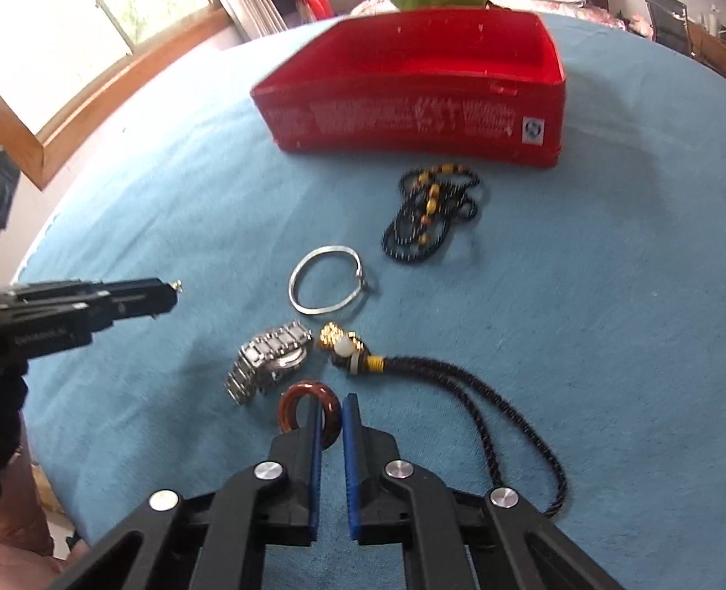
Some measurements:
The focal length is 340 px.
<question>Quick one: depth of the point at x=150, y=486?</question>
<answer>15.8 centimetres</answer>
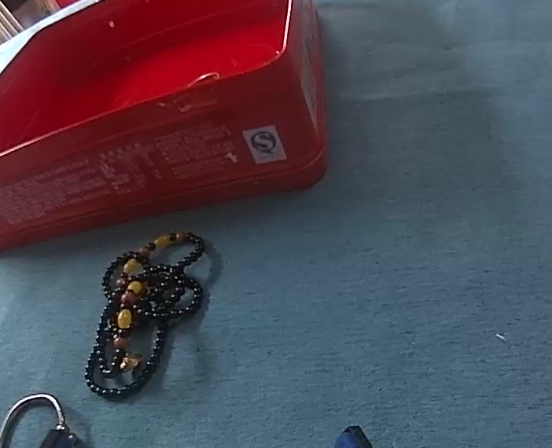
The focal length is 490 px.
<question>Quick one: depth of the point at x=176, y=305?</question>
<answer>20.8 centimetres</answer>
